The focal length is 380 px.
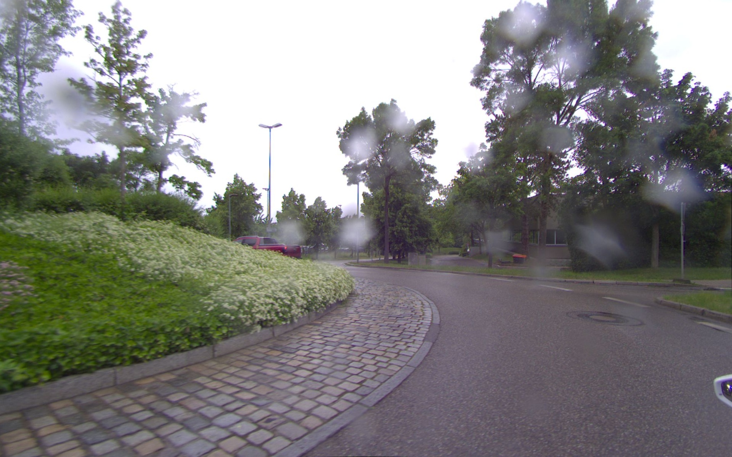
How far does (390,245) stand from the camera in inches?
1318

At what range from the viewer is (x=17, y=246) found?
16.4 ft

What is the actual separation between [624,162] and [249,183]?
32.2 metres

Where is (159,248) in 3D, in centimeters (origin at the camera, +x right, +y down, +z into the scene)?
(-351, 28, 628)

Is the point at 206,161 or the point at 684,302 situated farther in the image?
the point at 206,161

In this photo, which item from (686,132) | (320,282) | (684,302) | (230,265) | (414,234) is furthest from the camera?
(414,234)

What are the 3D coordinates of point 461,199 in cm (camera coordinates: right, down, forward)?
(644, -214, 2607)

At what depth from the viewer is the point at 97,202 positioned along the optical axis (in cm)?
905

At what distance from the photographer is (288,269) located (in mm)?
6831

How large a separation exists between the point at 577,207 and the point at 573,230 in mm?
1568

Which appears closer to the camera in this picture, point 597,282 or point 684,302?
point 684,302

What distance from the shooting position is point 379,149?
22.0m

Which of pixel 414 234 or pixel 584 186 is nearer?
pixel 584 186

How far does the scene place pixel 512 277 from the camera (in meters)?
14.2

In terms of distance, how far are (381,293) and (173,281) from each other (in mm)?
4798

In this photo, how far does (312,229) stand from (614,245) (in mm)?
41723

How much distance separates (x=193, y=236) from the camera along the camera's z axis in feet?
27.1

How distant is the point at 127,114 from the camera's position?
27.2 ft

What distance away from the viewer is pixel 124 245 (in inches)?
244

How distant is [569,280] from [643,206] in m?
14.4

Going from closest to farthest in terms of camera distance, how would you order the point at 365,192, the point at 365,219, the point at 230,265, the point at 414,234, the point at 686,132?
1. the point at 230,265
2. the point at 686,132
3. the point at 414,234
4. the point at 365,219
5. the point at 365,192

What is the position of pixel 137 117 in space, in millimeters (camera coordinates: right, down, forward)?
(-5301, -2497, 8594)

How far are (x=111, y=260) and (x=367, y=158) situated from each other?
21.3m
